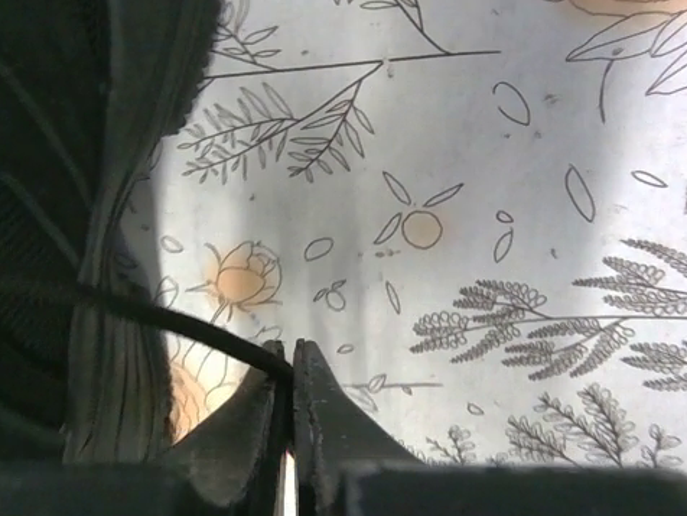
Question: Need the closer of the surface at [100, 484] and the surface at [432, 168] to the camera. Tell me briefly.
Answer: The surface at [100, 484], I think.

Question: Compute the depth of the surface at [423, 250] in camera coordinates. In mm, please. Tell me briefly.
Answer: 151 mm or so.

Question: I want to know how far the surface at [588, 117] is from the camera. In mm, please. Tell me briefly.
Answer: About 136 mm from the camera.

